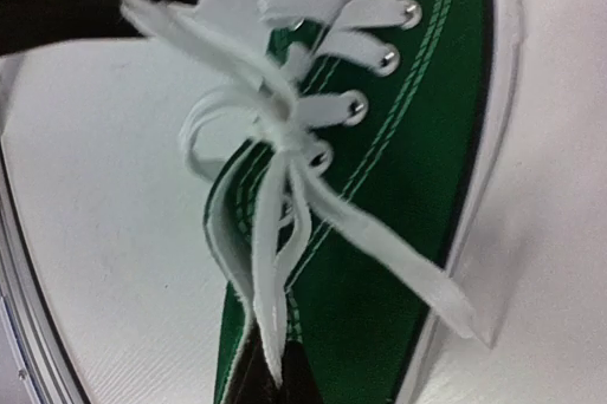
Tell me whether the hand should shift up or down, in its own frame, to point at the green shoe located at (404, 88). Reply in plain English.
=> Move the gripper up.
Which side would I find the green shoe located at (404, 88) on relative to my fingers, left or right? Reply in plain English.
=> Should be right.
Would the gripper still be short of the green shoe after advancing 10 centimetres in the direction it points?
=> No.
